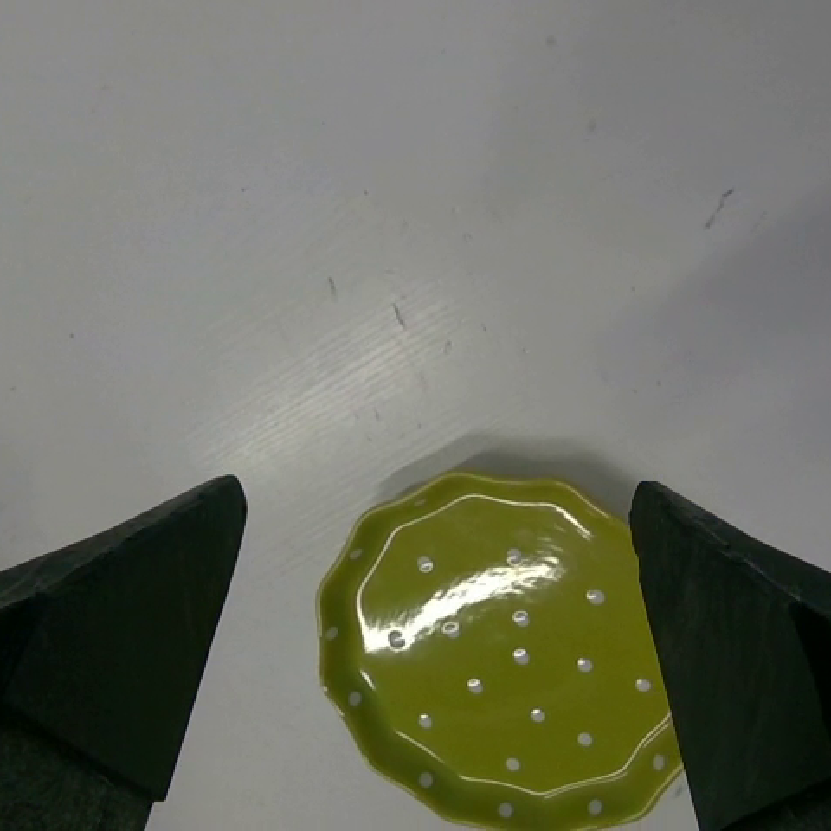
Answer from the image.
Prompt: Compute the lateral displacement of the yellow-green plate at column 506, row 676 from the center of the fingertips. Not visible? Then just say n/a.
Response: 2.9cm to the right

